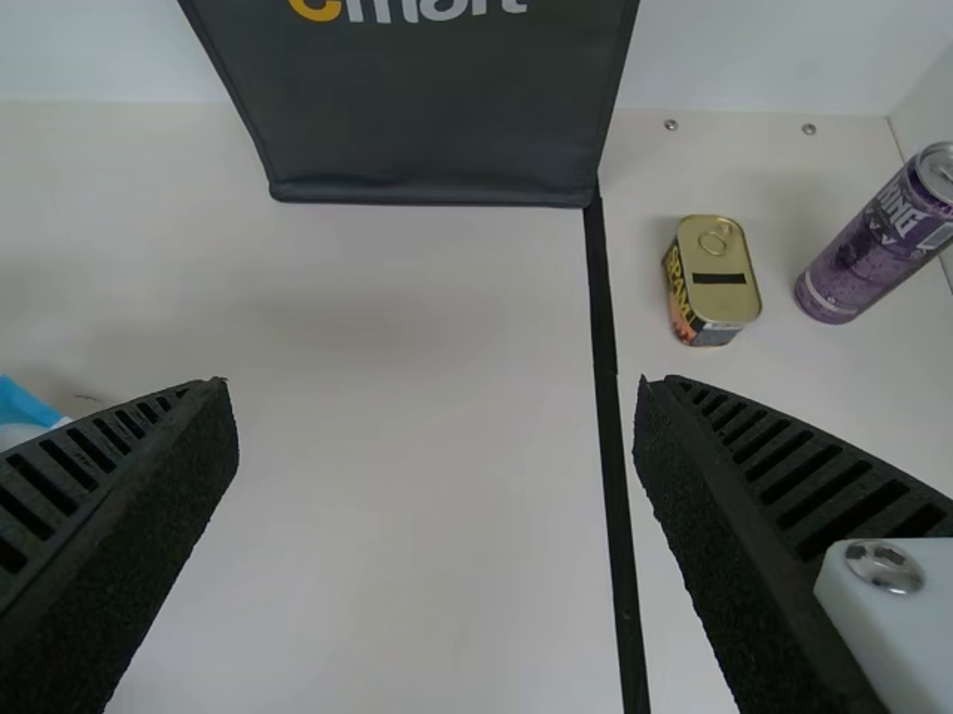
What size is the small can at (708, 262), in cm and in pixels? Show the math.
True size ≈ 10.9 cm
Edges: (703, 216), (719, 344)
Size in pixels = √((719 - 703)² + (344 - 216)²) = 129 px
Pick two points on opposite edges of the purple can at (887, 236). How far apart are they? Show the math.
True size ≈ 5.5 cm
Edges: (862, 212), (920, 267)
Size in pixels = √((920 - 862)² + (267 - 212)²) = 80 px
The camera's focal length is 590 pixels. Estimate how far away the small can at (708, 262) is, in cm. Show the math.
Depth = focal length · true size / size in pixels = 590 · 10.9 / 129 = 49.9 cm
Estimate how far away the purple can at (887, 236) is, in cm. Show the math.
Depth = focal length · true size / size in pixels = 590 · 5.5 / 80 = 40.6 cm
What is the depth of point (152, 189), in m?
0.543
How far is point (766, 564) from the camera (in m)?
0.069
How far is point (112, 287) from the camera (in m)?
0.498
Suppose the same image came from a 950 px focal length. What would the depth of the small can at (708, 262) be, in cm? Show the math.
Depth = focal length · true size / size in pixels = 950 · 10.9 / 129 = 80.3 cm
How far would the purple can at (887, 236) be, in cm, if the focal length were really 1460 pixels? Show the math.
Depth = focal length · true size / size in pixels = 1460 · 5.5 / 80 = 100.4 cm
